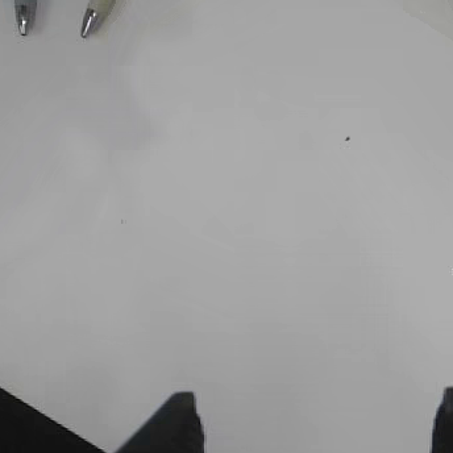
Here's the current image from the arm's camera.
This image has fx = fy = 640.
**Find how much the grey pen located at [24, 4] is above or below the end effector axis, per the wrist camera. Use centimeters. Digits only. Count up as positive.**
5.8

**Is the gripper more to the left than the grey pen located at [24, 4] is? Answer yes or no.**
no

**Along the approach axis, how far is the grey pen located at [24, 4] ahead of the jaws? Use centimeters. Digits only.**
32.6

